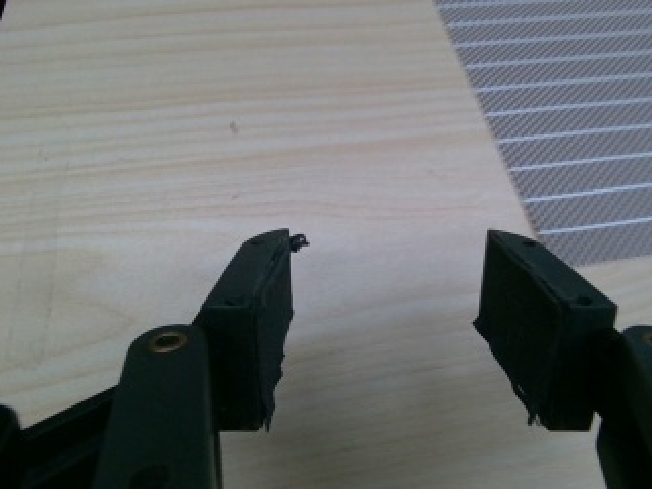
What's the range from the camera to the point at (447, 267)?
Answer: It's about 132 mm away.
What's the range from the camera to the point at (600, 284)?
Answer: It's about 128 mm away.
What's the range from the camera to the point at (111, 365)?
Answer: It's about 121 mm away.
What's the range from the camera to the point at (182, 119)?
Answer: It's about 162 mm away.
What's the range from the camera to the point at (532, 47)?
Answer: It's about 177 mm away.
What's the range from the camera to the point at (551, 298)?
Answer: It's about 73 mm away.
